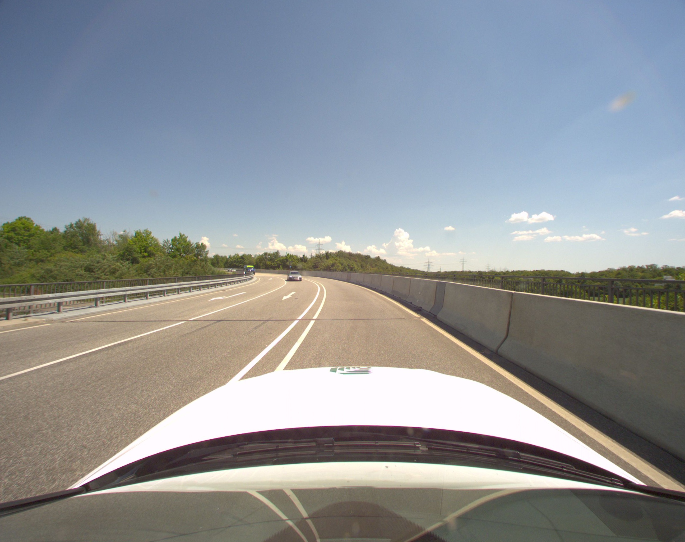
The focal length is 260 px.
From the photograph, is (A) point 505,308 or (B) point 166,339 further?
(B) point 166,339

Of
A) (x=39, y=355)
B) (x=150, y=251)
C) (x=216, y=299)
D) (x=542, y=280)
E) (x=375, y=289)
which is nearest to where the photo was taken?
(x=39, y=355)

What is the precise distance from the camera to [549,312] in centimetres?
384

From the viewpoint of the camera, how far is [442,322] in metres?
7.68

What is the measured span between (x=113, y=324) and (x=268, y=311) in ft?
15.2

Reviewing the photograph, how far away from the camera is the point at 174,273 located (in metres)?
61.5

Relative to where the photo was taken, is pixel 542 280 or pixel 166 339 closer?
pixel 166 339

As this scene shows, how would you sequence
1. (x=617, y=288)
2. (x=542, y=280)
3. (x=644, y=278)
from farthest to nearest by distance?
(x=542, y=280), (x=617, y=288), (x=644, y=278)

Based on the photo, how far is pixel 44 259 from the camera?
61482 mm

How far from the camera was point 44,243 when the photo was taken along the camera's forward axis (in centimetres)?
6194

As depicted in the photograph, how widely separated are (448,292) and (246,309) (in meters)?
7.88

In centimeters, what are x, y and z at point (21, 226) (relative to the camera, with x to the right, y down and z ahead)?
(-8373, -1085, 6595)

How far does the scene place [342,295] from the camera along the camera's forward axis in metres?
16.3

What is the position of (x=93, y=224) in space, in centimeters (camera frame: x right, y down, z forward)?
(-7486, -1299, 7572)

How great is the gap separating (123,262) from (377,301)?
73984 millimetres

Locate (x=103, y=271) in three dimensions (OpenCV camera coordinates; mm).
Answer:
(-55532, 476, 58385)

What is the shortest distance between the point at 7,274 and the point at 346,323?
88.6 meters

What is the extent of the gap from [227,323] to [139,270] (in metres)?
71.8

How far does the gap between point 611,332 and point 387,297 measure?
39.1 feet

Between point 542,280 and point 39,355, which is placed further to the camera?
point 542,280

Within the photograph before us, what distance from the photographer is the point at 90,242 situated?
77080 mm

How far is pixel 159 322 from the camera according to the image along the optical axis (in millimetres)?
8004

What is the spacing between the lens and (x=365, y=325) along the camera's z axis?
7.28 meters
